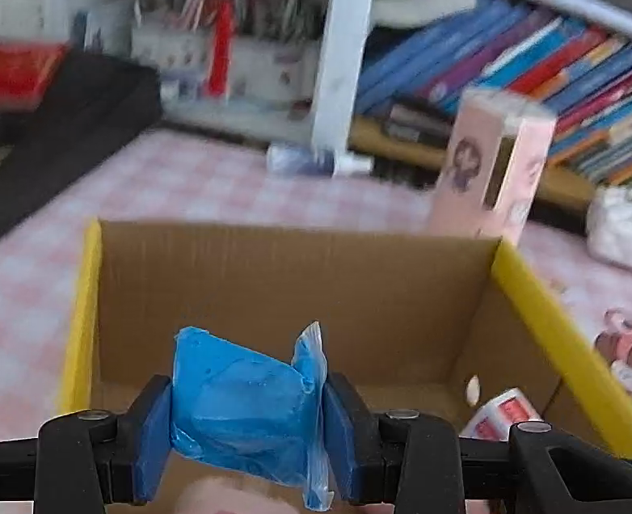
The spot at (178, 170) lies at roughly 63 cm from the camera.
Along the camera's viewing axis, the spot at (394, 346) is 38 cm out.
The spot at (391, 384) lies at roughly 40 cm from the camera.
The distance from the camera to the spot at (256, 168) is 66 cm.
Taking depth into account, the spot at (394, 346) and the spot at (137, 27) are 68 cm apart.
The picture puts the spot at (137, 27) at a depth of 83 cm.
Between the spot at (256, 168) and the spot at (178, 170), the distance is 9 cm.
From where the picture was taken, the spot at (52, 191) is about 54 cm away.
